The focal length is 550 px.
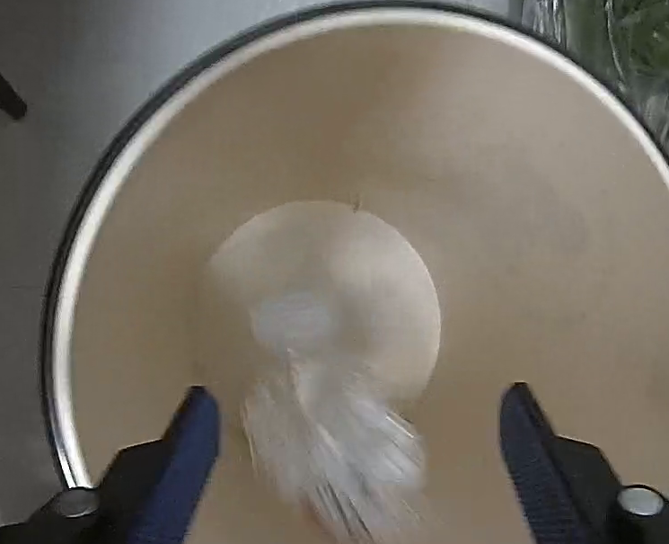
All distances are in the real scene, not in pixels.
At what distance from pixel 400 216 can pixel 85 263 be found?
0.247 m

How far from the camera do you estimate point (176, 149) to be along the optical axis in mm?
162

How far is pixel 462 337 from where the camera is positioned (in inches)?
14.41

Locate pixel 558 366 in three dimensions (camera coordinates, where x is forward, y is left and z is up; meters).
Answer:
(0.277, -0.120, -0.051)

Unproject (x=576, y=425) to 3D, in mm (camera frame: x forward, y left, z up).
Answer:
(252, -121, -78)

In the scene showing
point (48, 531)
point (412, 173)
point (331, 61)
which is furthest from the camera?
point (412, 173)

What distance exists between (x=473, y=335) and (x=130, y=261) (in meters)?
0.247

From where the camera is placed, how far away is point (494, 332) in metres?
0.338

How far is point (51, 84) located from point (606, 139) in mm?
564

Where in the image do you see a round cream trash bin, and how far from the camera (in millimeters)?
(582, 182), 216 millimeters

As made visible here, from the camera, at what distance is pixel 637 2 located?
44.5 centimetres

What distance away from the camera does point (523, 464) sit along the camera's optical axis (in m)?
0.099

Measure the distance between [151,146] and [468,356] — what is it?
0.876 ft

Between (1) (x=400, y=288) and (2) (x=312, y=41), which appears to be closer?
(2) (x=312, y=41)

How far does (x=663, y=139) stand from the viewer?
507 millimetres

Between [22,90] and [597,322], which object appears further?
[22,90]

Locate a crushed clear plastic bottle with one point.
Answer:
(324, 451)

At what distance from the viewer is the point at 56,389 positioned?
138 millimetres

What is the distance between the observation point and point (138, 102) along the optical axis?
551 millimetres
